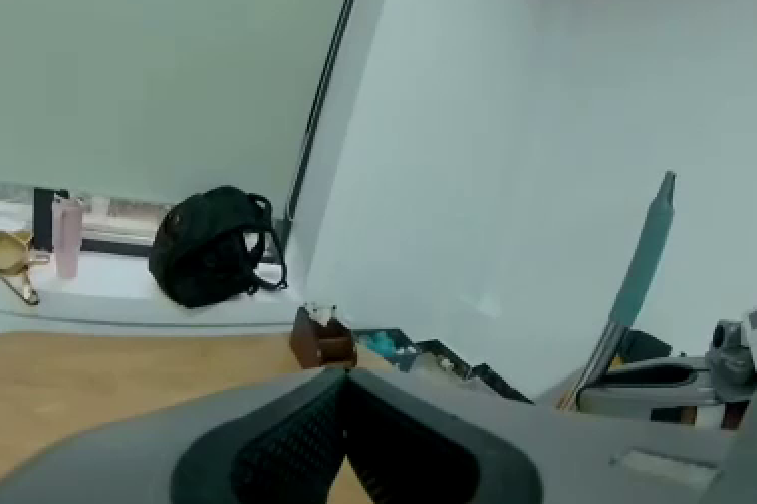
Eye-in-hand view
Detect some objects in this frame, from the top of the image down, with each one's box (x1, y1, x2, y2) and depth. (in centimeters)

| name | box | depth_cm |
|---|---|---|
| black backpack | [149, 187, 287, 307] | 82.4 |
| pink water bottle | [52, 197, 84, 279] | 69.4 |
| brown wooden box | [289, 307, 357, 369] | 64.0 |

